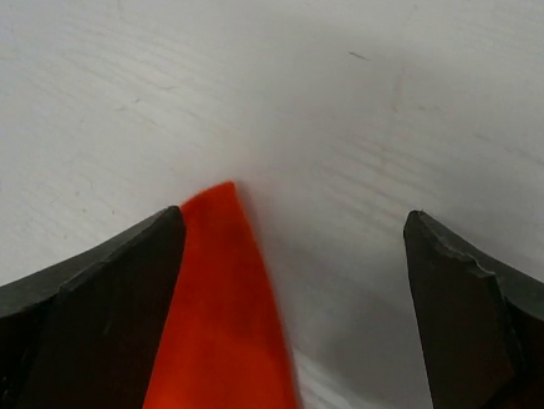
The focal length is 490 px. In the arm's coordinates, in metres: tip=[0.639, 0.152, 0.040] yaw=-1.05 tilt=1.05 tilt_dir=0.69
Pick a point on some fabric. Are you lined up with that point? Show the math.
Fabric: at (220, 400)
Going straight down, the gripper lands at: (306, 223)
Error right in the image ≈ -0.030 m
Error up in the image ≈ -0.060 m
Image right, in the arm's axes = (cos(yaw), sin(yaw)) = (cos(-1.05), sin(-1.05)) = (0.498, -0.867)
Image up, in the arm's axes = (-sin(yaw), cos(yaw)) = (0.867, 0.498)
Move = error right · image right + error up · image up = -0.030 · (0.498, -0.867) + (-0.060) · (0.867, 0.498) = (-0.067, -0.004) m
Target = tip + move = (0.639, 0.152) + (-0.067, -0.004) = (0.572, 0.148) m
Distance to move = √((-0.067)² + (-0.004)²) = 0.067 m
Lined up (within 0.02 m)? 0.067 ≥ 0.02, so no
